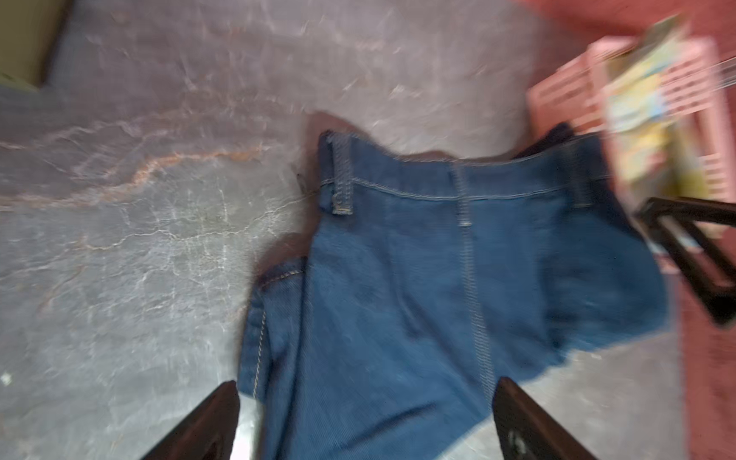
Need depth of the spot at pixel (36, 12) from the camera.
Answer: The camera is 158 mm from the spot at pixel (36, 12).
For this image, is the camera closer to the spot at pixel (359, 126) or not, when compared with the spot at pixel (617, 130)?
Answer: yes
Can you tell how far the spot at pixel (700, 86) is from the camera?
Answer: Roughly 449 mm.
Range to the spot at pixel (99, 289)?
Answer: 173 mm, roughly.
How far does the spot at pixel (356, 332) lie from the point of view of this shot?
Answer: The camera is 219 mm from the spot at pixel (356, 332).
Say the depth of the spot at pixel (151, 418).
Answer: Looks like 180 mm.
